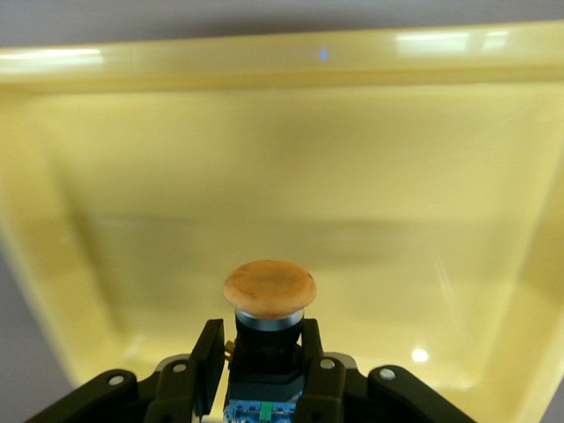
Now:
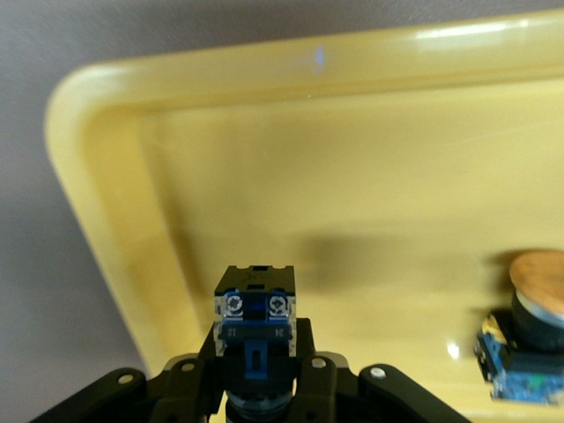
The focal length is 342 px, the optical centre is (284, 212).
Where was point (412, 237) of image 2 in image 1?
[249, 214]
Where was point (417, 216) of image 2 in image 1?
[249, 195]
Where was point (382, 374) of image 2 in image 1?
on the gripper
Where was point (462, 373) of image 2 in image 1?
hidden
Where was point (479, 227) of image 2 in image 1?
[300, 208]
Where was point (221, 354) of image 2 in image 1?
on the gripper
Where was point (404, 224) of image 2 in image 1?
[240, 201]
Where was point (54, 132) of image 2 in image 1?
out of view
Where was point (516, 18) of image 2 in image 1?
[270, 37]
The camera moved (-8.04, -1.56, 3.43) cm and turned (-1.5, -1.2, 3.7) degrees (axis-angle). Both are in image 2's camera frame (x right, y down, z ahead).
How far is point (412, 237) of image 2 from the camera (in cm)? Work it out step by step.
Match in image 1: (249, 214)
Lens distortion: small
Corrected for the turn = (249, 214) rotated by (1.5, 1.2, -3.7) degrees = (256, 207)
Shift in x = 256 − 412 = -156 px
Pixels from centre = 256 − 284 = -28 px
Depth = (focal length × move right − pixels from centre × move ahead) ÷ shift = (342 × (-8.04) − (-28) × 3.43) ÷ (-156) = (-2749.68 − (-96.04)) ÷ (-156) = -2653.64 ÷ (-156) = 17.0 cm
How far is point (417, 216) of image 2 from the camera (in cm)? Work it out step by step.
Match in image 1: (249, 195)
Lens distortion: small
Corrected for the turn = (249, 195) rotated by (1.5, 1.2, -3.7) degrees = (255, 188)
Shift in x = 255 − 417 = -162 px
Pixels from centre = 255 − 284 = -29 px
Depth = (focal length × move right − pixels from centre × move ahead) ÷ shift = (342 × (-8.04) − (-29) × 3.43) ÷ (-162) = (-2749.68 − (-99.47)) ÷ (-162) = -2650.21 ÷ (-162) = 16.4 cm
